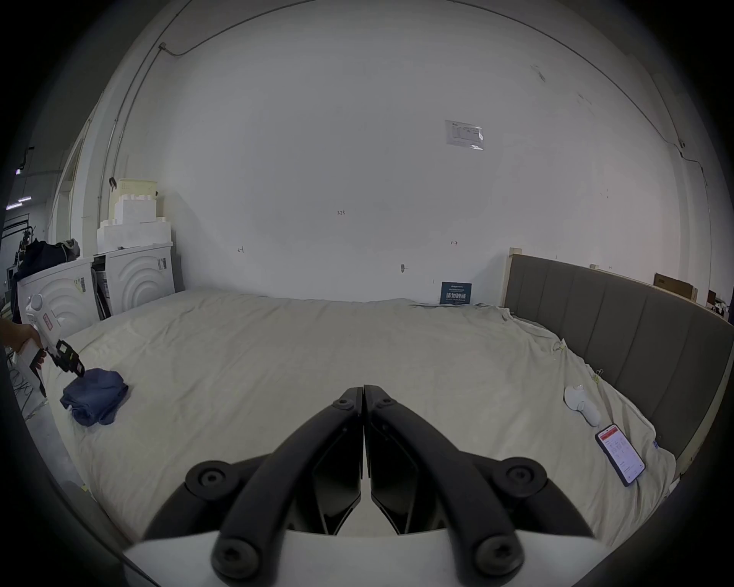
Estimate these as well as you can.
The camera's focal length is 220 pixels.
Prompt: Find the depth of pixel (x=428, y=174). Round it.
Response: about 100 cm

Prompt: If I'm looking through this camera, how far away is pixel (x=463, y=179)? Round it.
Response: about 99 cm

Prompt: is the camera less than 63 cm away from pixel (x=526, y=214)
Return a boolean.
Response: false

